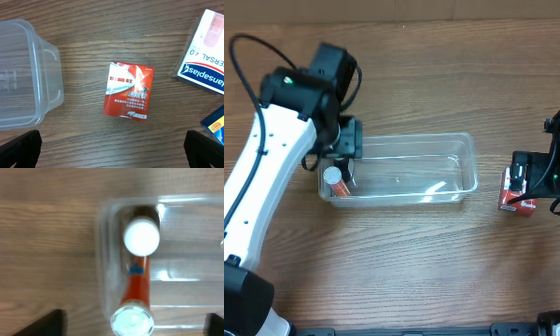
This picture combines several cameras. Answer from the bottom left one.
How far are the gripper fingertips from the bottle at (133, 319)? Around 0.051 metres to the bottle at (133, 319).
